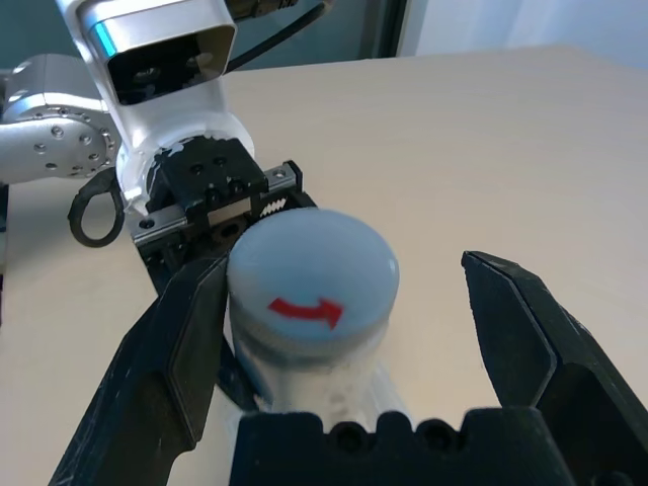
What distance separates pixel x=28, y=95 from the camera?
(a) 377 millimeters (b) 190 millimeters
(b)
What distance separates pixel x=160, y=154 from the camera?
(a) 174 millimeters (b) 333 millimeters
(a)
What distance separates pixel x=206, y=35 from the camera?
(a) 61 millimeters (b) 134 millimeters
(b)
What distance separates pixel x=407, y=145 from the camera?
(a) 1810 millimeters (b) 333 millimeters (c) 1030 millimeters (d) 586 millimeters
(d)
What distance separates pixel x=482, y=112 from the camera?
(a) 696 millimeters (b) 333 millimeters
(a)
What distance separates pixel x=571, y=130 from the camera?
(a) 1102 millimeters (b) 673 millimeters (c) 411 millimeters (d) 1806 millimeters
(b)
